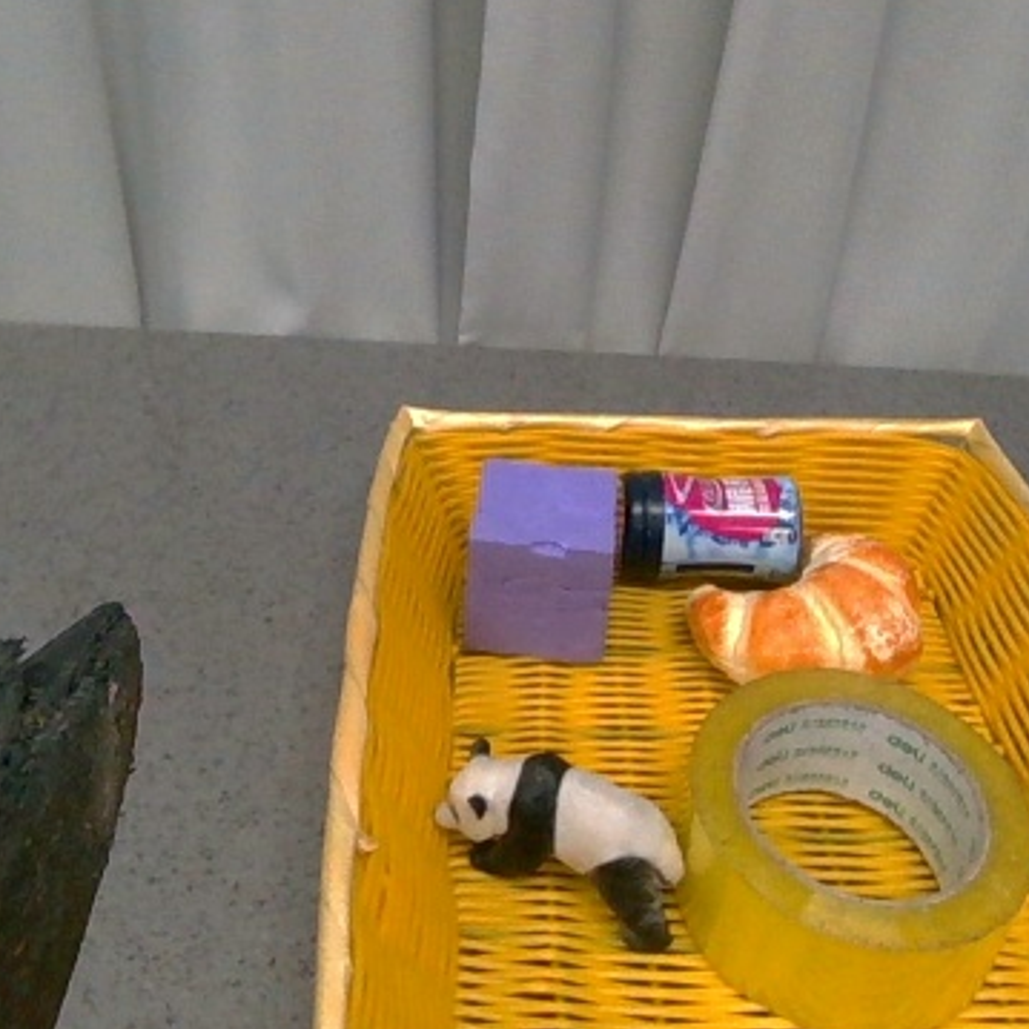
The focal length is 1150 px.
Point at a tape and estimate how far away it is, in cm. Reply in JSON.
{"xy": [832, 930], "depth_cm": 32.7}
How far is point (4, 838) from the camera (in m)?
0.076
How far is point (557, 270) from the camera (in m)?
0.677
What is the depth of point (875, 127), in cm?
64.2
